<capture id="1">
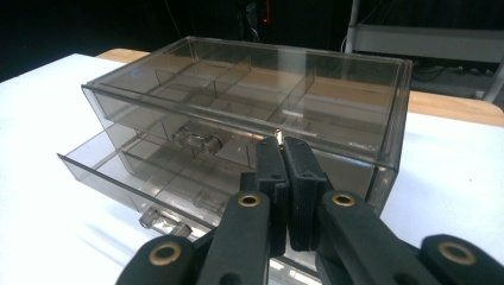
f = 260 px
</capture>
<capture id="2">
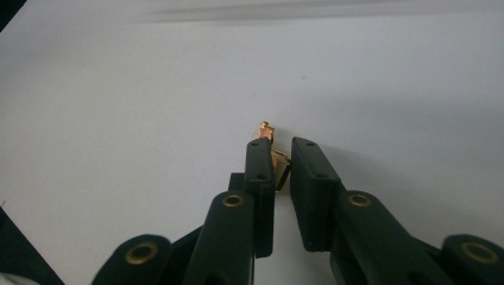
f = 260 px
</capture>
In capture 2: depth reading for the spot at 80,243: 157 mm
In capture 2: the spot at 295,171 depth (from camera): 90 mm
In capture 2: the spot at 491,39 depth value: 108 mm
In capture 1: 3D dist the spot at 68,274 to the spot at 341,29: 1891 mm
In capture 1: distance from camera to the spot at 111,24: 1160 mm
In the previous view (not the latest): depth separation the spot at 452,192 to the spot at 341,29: 1484 mm
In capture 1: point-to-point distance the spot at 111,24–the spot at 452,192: 1366 mm
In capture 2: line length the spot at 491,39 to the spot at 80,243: 237 mm
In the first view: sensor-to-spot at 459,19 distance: 1603 mm
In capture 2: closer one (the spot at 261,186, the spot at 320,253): the spot at 261,186
